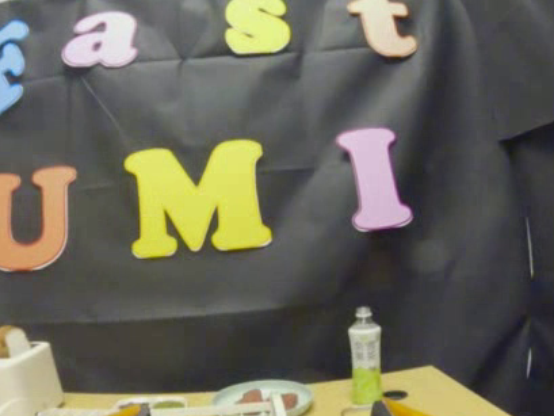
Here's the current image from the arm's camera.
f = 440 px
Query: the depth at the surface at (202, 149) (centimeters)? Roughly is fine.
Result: 111 cm.
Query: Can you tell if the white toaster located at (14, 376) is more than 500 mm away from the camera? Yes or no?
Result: Yes.
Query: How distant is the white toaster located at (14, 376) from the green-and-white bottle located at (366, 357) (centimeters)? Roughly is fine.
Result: 66 cm.
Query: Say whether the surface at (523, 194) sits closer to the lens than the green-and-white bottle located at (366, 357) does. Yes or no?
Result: No.
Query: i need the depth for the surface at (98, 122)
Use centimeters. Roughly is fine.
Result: 109 cm.
